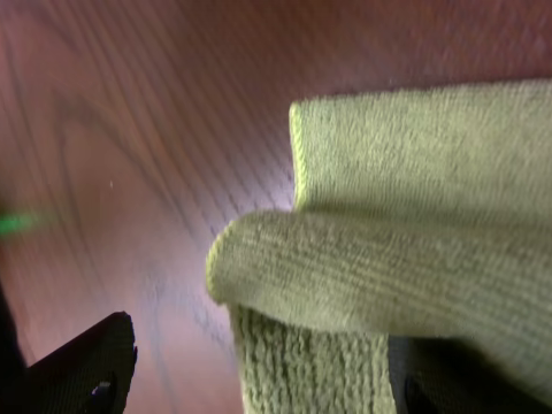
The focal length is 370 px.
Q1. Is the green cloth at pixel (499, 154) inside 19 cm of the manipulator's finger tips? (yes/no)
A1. Yes

